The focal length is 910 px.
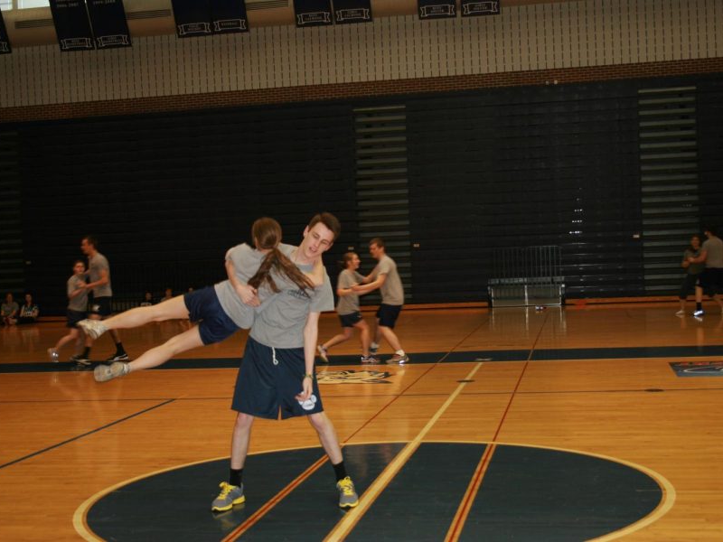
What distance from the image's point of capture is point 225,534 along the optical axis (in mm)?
4717

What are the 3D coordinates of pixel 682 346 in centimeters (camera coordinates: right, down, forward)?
(448, 105, 1262)

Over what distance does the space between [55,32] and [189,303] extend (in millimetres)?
19390

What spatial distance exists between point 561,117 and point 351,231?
6050 millimetres

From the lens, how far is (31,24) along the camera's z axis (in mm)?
22650

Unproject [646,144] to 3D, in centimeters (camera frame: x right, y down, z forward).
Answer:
(704, -313, 2232)

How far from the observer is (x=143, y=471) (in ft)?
20.7

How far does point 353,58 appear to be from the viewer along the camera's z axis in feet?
76.2

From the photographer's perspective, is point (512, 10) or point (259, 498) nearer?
point (259, 498)

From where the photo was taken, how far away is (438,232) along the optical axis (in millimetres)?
23213

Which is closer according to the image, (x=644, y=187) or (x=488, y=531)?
(x=488, y=531)

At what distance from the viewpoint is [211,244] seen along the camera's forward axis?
24.1 meters

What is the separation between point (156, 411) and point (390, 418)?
2513mm

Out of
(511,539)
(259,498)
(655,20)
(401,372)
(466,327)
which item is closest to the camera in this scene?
(511,539)

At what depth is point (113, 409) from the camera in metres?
9.31

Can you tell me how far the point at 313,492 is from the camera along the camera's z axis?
216 inches

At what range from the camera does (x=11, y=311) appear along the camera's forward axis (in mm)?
24044

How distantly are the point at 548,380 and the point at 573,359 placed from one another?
6.33 ft

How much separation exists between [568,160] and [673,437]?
16567 millimetres

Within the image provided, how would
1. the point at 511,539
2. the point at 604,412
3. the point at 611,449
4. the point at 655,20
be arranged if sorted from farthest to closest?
the point at 655,20, the point at 604,412, the point at 611,449, the point at 511,539

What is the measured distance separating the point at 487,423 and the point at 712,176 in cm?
1645

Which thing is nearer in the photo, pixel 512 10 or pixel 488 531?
pixel 488 531

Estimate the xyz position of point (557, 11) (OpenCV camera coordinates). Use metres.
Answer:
(4.80, -6.37, 22.19)
